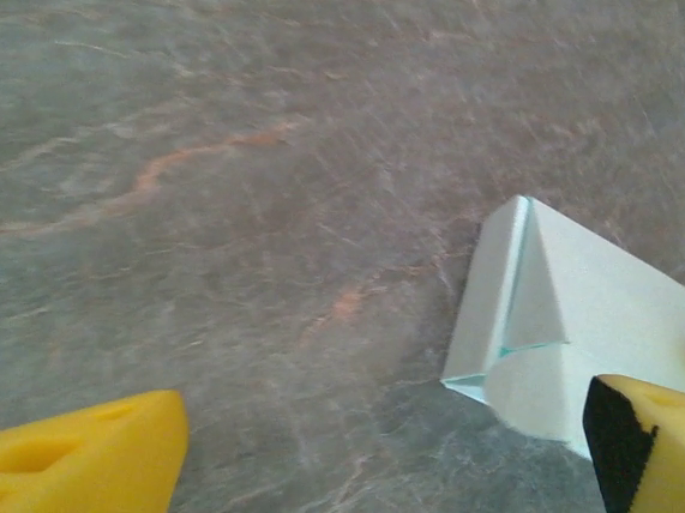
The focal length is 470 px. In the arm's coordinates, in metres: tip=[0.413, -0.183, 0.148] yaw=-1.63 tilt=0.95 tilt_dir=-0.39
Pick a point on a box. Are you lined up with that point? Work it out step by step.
Box: at (577, 320)
Where the gripper would land if lowered vertically: (260, 423)
Offset right in the image ≈ 0.119 m
Offset up in the image ≈ 0.041 m
Image right, in the arm's axes = (cos(yaw), sin(yaw)) = (cos(-1.63), sin(-1.63)) = (-0.059, -0.998)
Image up, in the arm's axes = (-sin(yaw), cos(yaw)) = (0.998, -0.059)
Move = offset right * image right + offset up * image up = 0.119 * (-0.059, -0.998) + 0.041 * (0.998, -0.059) = (0.034, -0.121) m
Target = tip + move = (0.413, -0.183) + (0.034, -0.121) = (0.447, -0.304) m
Distance to move = sqrt(0.034^2 + (-0.121)^2) = 0.126 m
Lined up (within 0.02 m)? 0.126 >= 0.02, so no
